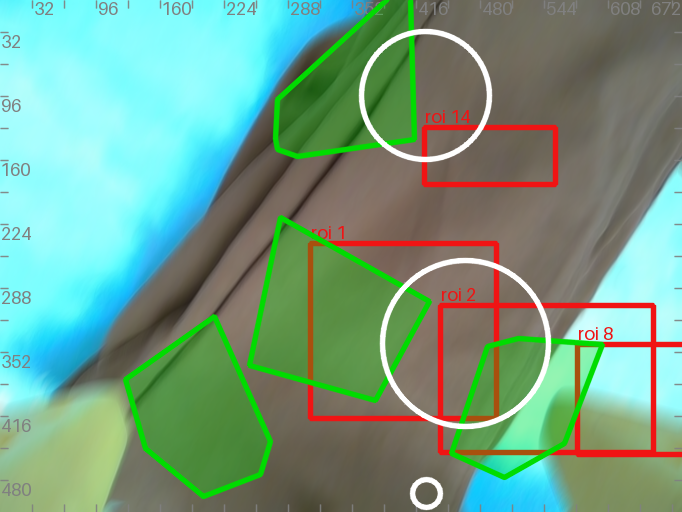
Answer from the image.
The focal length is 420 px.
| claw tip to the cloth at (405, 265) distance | 157 millimeters |
